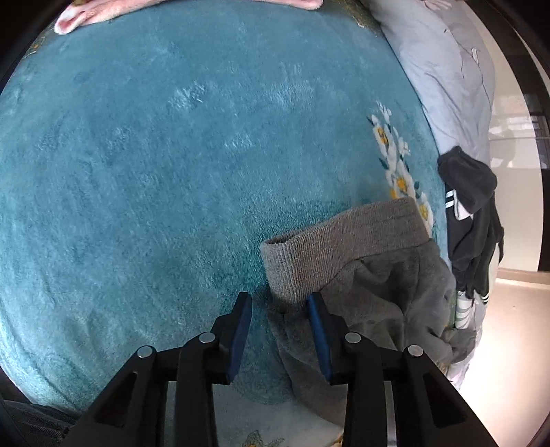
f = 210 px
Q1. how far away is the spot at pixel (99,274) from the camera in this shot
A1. About 8.5 centimeters.

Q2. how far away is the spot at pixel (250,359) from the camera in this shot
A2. About 13.0 centimeters.

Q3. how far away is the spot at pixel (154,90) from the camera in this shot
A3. About 9.3 centimeters.

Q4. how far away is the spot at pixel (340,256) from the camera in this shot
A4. About 13.8 centimeters.

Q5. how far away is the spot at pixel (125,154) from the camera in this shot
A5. About 9.0 centimeters.

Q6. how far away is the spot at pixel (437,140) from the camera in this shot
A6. About 30.3 centimeters.

